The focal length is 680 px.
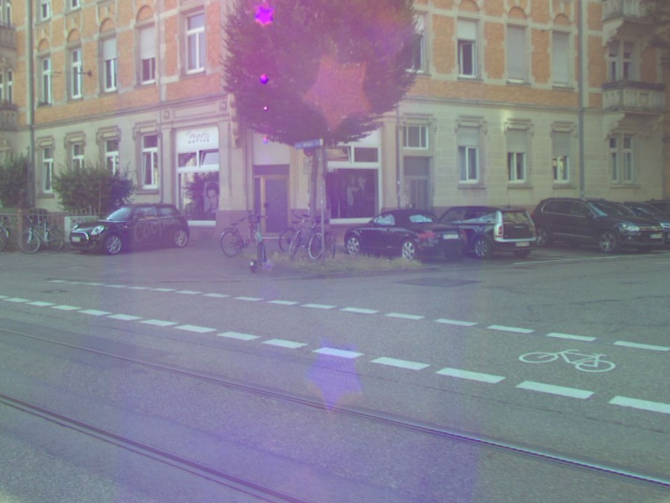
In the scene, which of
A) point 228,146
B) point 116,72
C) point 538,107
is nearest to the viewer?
point 228,146

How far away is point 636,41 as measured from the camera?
31478mm

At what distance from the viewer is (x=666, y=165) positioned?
33.0 m

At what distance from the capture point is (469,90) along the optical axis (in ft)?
86.6

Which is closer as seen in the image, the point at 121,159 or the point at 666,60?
the point at 121,159

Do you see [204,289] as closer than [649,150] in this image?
Yes

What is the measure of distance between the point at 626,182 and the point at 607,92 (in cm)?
413

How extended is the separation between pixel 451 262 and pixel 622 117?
1537 cm

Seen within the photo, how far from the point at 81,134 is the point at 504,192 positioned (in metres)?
17.6

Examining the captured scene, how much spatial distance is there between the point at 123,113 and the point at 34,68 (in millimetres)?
7466

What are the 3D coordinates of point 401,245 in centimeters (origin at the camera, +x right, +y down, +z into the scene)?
(170, -17, 1802)

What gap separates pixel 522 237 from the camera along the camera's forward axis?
18923 millimetres

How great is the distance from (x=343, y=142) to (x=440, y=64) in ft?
33.3

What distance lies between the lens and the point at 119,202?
22854 millimetres

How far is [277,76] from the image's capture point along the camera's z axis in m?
15.6

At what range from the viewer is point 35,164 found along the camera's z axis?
98.7ft

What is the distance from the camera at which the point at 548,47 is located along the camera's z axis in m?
28.6

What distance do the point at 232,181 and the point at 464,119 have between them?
9.52 m

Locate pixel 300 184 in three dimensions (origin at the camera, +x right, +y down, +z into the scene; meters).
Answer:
(-1.18, -2.17, 22.67)

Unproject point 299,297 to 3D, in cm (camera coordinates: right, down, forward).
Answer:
(-59, 73, 1123)

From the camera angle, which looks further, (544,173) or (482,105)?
(544,173)

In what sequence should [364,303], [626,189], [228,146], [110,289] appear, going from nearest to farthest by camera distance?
[364,303]
[110,289]
[228,146]
[626,189]

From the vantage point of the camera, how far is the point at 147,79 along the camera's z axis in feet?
83.3
